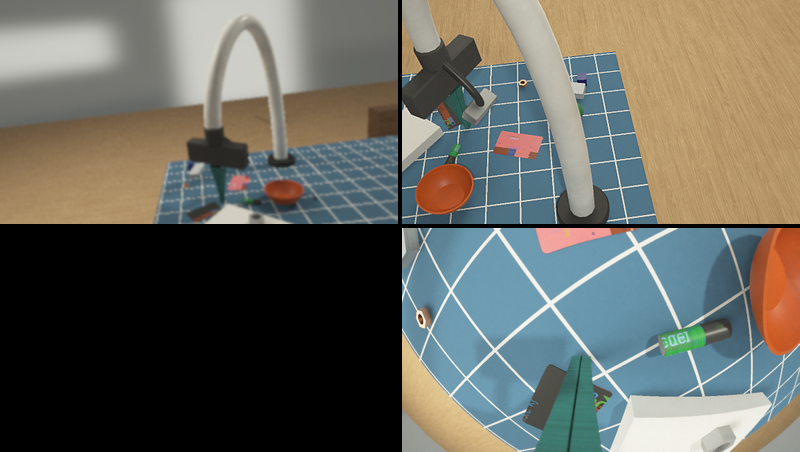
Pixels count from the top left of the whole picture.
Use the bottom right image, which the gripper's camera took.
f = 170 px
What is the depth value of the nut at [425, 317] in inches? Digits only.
3.5
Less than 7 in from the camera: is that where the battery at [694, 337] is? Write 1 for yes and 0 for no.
1
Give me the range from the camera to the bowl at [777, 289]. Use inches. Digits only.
3.2
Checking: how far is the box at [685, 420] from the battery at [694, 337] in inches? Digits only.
2.7
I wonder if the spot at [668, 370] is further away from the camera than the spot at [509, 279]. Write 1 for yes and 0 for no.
1
